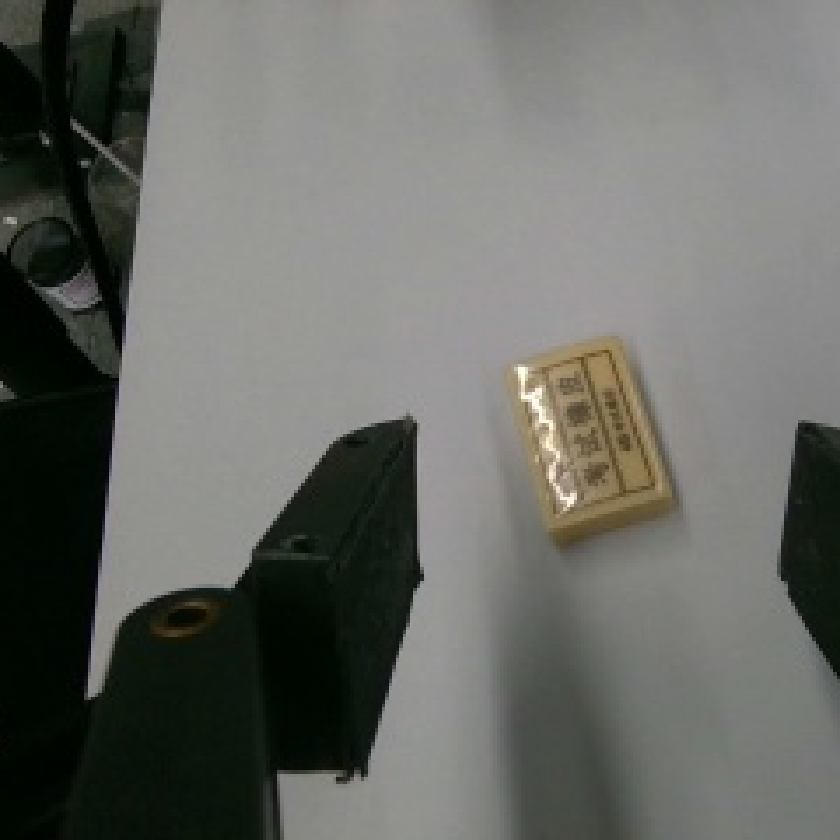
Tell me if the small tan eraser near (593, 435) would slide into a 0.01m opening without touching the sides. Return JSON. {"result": false}
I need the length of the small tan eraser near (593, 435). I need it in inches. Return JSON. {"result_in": 1.3}
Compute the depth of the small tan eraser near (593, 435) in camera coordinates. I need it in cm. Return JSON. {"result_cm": 13.4}
